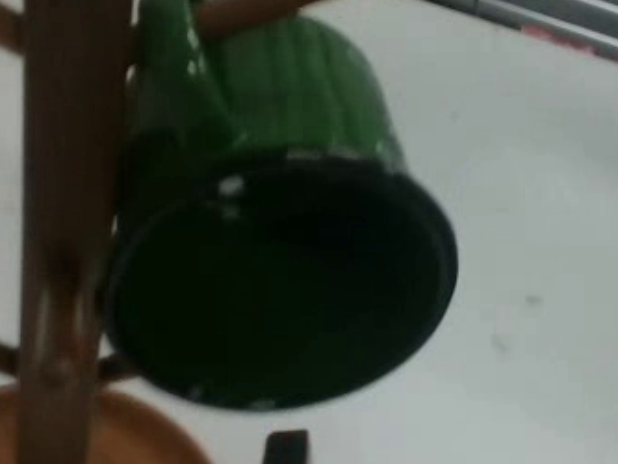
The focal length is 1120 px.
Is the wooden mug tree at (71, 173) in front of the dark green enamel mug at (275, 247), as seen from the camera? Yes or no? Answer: yes
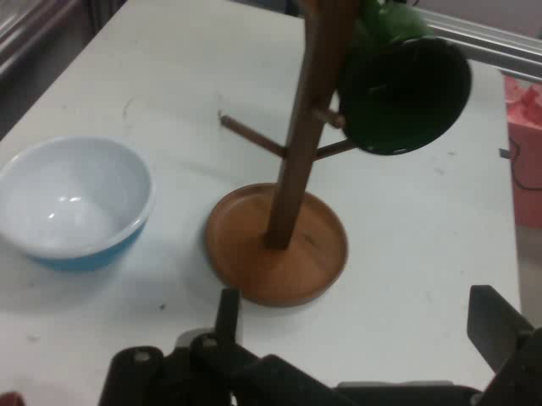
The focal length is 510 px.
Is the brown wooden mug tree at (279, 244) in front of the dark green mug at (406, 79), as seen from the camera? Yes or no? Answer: no
